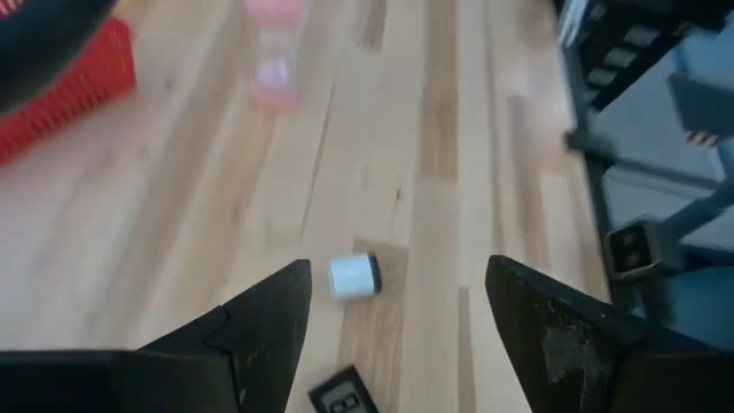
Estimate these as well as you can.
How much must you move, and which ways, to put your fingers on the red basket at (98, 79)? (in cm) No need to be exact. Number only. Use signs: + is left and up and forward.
(23, 5, 21)

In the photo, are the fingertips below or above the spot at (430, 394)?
above

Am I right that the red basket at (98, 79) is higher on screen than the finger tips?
yes

